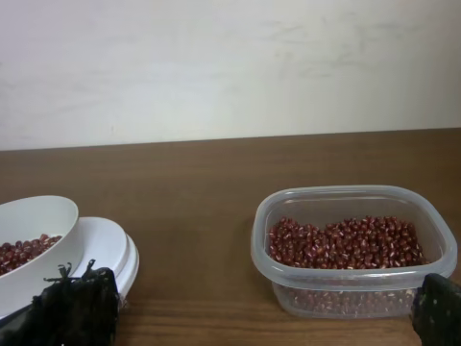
(1) how far is the hand from the round white bowl at (x=27, y=217) at the finger tips
A. 0.334 m
B. 0.208 m
Solution: A.
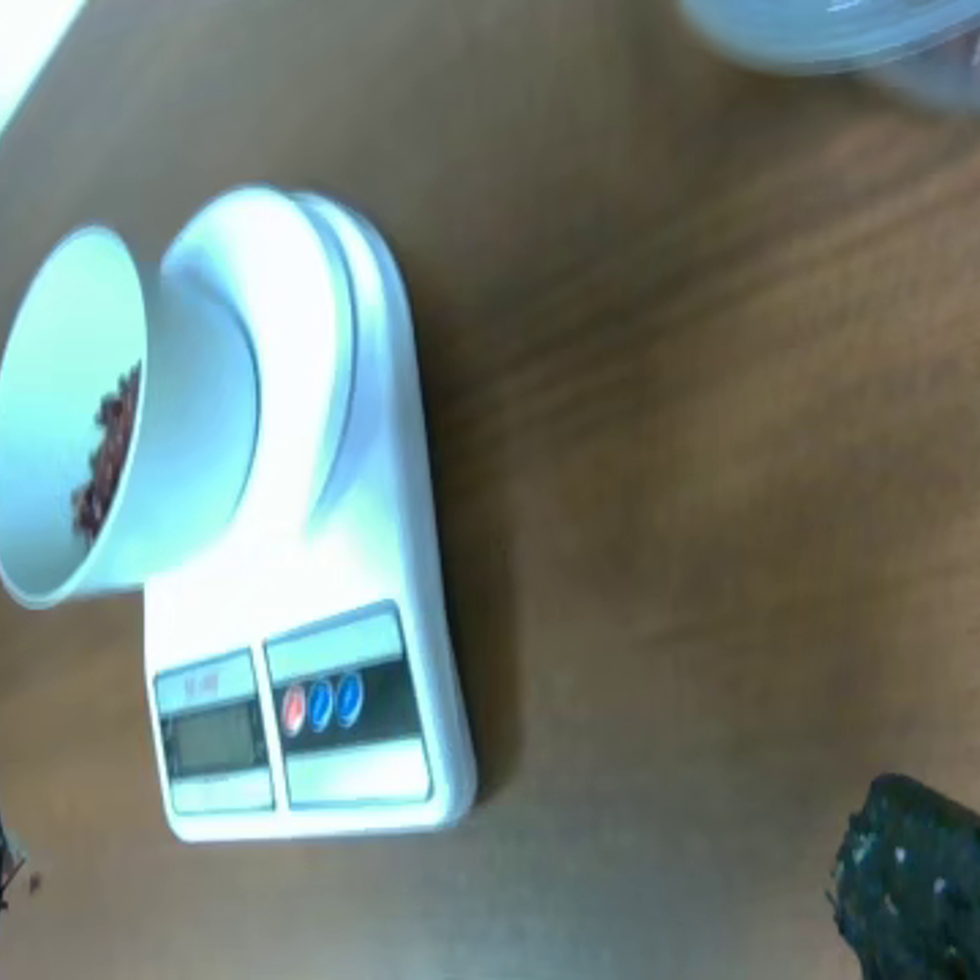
(2) how far is the hand from the round white bowl at (x=107, y=317) at the finger tips
A. 0.487 m
B. 0.279 m
C. 0.852 m
Solution: B.
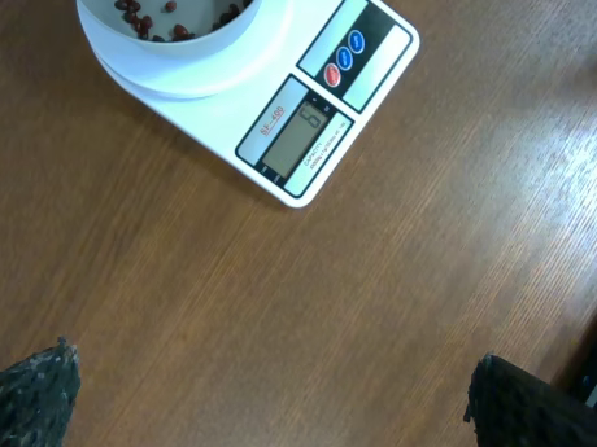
(3) how far is the hand from the bowl at (x=195, y=48) at the finger tips
A. 0.210 m
B. 1.002 m
C. 2.189 m
D. 0.458 m
Solution: A.
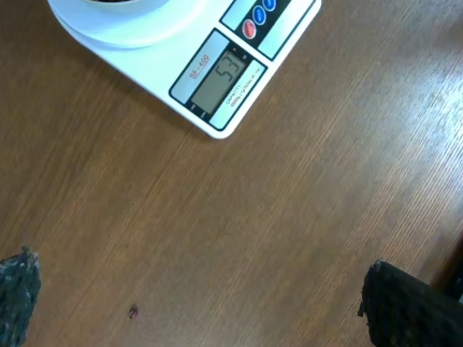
(4) how far is the hand from the bowl at (x=116, y=8) at the finger tips
A. 0.214 m
B. 0.098 m
C. 0.465 m
Solution: A.
